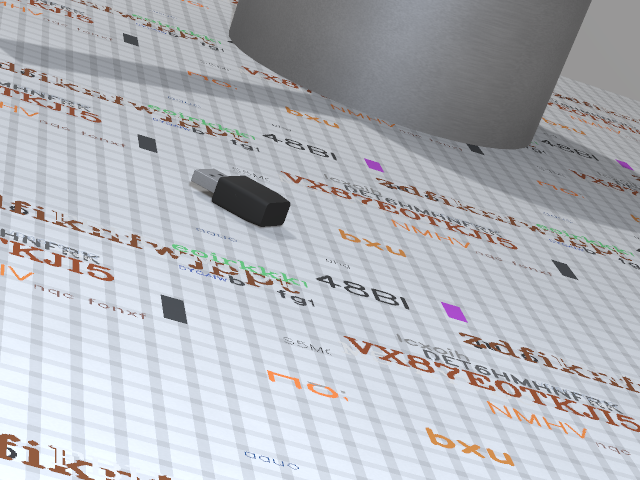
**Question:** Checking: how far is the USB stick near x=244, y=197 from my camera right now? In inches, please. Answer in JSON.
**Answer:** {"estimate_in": 25.5}

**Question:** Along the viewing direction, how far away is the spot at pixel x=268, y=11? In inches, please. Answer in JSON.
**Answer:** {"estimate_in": 35.8}

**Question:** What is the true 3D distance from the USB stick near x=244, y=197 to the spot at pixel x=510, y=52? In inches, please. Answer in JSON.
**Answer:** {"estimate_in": 11.0}

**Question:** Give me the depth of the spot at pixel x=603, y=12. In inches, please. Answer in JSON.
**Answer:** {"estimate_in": 162.6}

